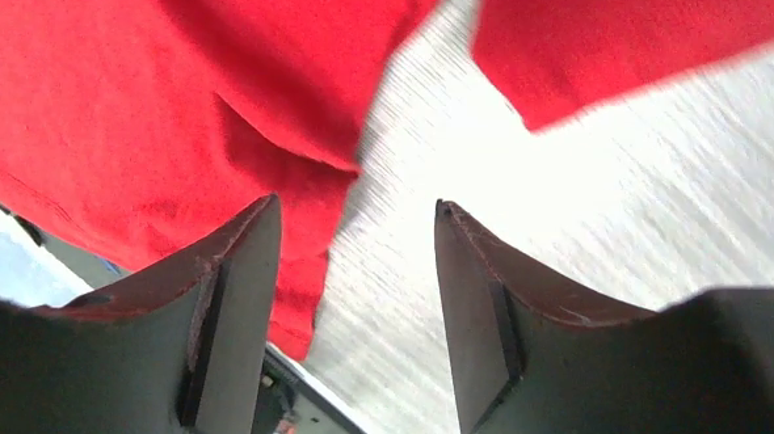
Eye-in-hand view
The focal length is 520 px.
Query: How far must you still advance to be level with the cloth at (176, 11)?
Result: Around 128 mm
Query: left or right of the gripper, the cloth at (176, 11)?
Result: Left
